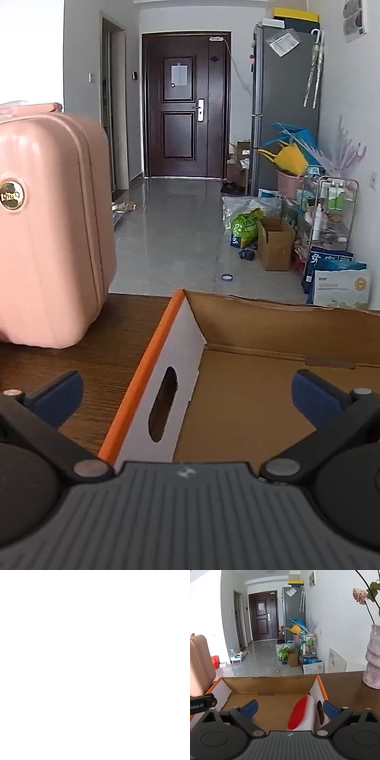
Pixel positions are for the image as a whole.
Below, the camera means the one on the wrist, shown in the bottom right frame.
distance from camera to the surface at <280, 628>	4.32 m
the tabletop at <363, 701> depth from viewpoint	0.28 m
the box at <321, 687>–the tabletop at <363, 701> distance	0.18 m
the surface at <333, 644> to the surface at <317, 597> dist	0.97 m
closer: the surface at <329, 647> or the box at <321, 687>	the box at <321, 687>
